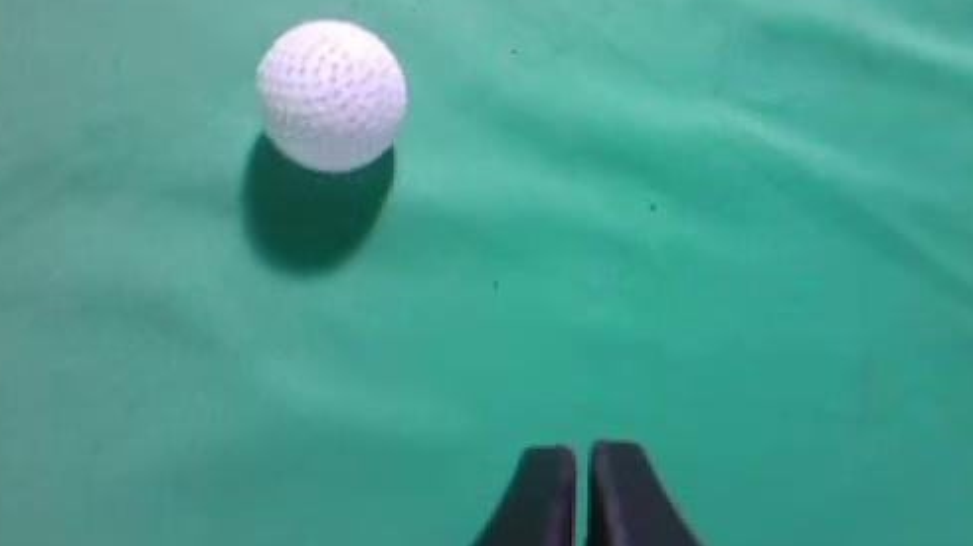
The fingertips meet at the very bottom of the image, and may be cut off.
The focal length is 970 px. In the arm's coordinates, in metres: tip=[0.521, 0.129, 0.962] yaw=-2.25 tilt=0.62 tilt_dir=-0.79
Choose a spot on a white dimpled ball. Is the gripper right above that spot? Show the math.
White dimpled ball: at (331, 80)
Spot straight below the gripper: (537, 515)
Offset right in the picture ≈ -0.055 m
Offset up in the picture ≈ 0.107 m
Picture right, in the arm's axes = (cos(yaw), sin(yaw)) = (cos(-2.25), sin(-2.25)) = (-0.628, -0.778)
Picture up, in the arm's axes = (-sin(yaw), cos(yaw)) = (0.778, -0.628)
Move = offset right × picture right + offset up × picture up = -0.055 × (-0.628, -0.778) + 0.107 × (0.778, -0.628) = (0.118, -0.024) m
Target = tip + move = (0.521, 0.129) + (0.118, -0.024) = (0.639, 0.105) m
Length of the move = √(0.118² + (-0.024)²) = 0.120 m
Lined up (within 0.02 m)? 0.120 ≥ 0.02, so no
